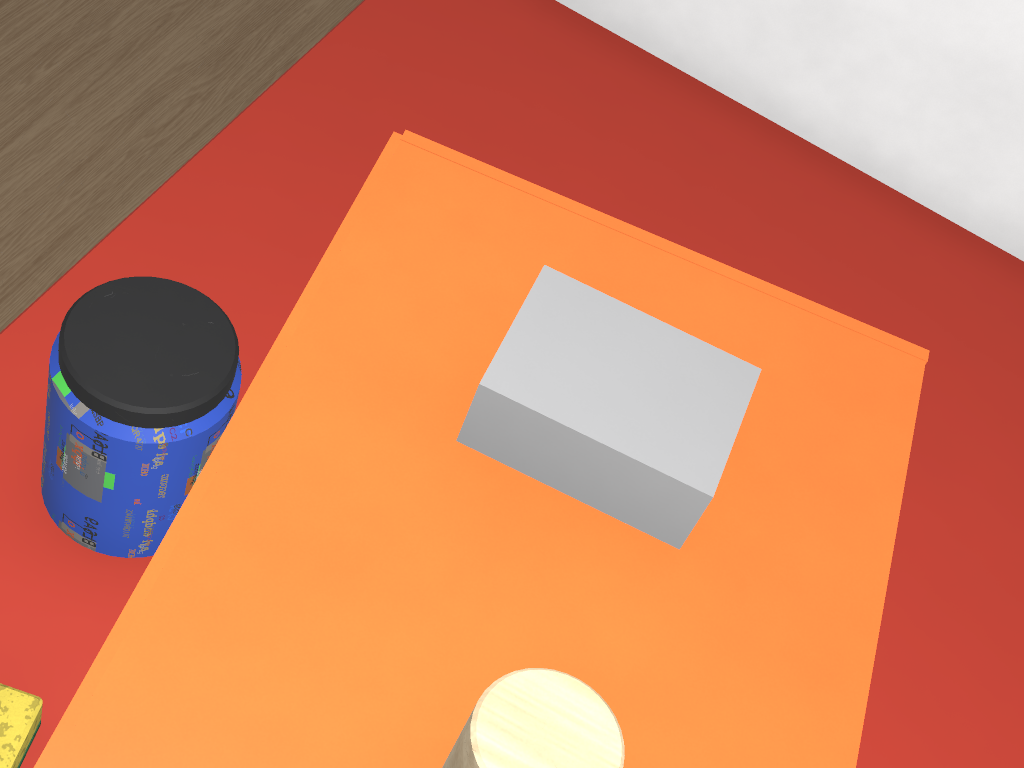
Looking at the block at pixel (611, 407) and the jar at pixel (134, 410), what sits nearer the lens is the block.
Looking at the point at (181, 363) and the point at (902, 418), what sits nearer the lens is the point at (902, 418).
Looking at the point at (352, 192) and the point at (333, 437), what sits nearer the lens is the point at (333, 437).
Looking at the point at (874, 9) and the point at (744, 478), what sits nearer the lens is the point at (744, 478).
